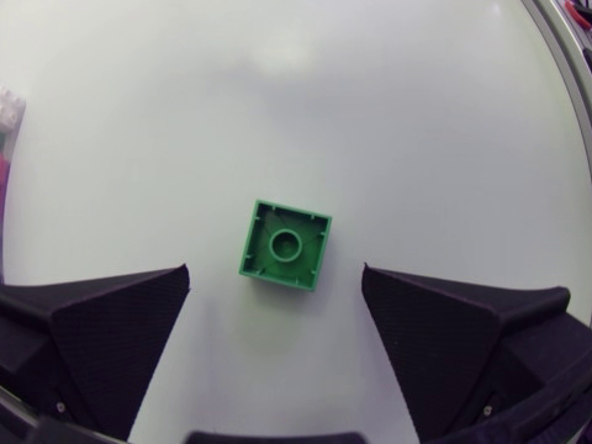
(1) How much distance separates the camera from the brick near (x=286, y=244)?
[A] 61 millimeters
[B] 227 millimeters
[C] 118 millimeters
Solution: [C] 118 millimeters
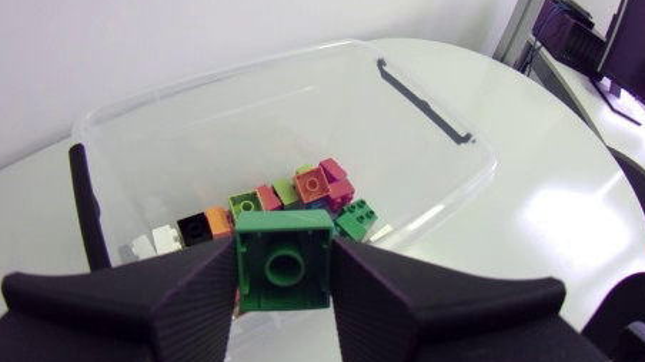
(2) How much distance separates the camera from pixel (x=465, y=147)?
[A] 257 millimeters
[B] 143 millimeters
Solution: [A] 257 millimeters
